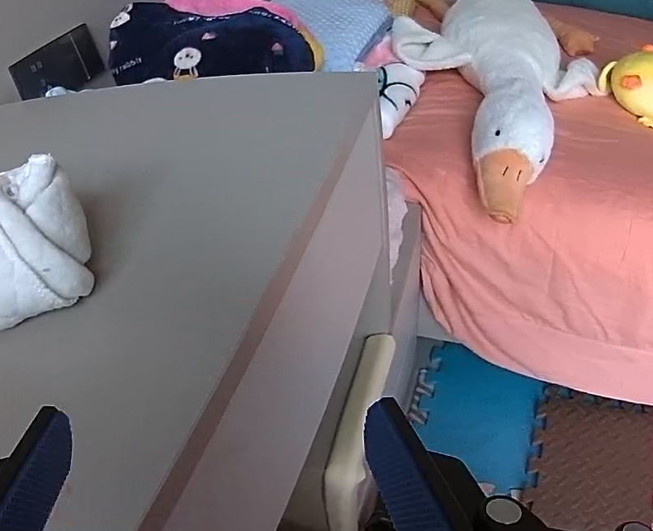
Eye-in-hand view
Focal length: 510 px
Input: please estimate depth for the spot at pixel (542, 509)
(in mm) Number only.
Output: 795
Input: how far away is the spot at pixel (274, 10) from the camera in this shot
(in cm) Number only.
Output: 66.2
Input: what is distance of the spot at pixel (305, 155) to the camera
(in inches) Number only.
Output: 12.3
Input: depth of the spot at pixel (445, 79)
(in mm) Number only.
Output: 1025
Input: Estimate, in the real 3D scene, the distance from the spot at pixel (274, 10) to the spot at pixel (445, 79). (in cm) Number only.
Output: 49.1
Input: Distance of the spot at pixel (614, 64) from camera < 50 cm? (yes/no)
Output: No
